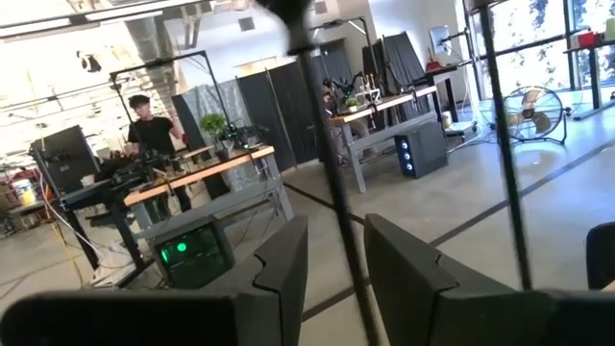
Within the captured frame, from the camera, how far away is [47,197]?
247.7cm

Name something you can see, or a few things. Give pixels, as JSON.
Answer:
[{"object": "thin matte black stem", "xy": [340, 187]}]

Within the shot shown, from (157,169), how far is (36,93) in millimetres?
2337

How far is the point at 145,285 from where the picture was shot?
8.754 ft

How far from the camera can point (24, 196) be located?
256.7 centimetres

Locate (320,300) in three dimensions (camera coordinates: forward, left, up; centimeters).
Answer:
(190.1, -6.7, -76.2)

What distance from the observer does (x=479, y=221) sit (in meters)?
2.191

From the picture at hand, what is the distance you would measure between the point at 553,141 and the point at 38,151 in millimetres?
4796

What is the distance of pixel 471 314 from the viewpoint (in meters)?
0.047

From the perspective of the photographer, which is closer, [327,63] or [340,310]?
[340,310]

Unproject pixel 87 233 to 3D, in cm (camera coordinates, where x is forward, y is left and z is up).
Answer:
(338.1, 243.0, -62.7)

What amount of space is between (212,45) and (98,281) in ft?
11.018

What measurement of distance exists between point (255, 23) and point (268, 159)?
2.876m

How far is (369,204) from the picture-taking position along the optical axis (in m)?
3.098

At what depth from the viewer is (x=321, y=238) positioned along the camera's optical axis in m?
2.701

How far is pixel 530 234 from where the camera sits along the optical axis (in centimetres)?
186.6

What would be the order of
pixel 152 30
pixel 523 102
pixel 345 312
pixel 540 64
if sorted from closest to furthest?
pixel 345 312, pixel 523 102, pixel 540 64, pixel 152 30

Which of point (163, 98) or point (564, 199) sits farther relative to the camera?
point (163, 98)
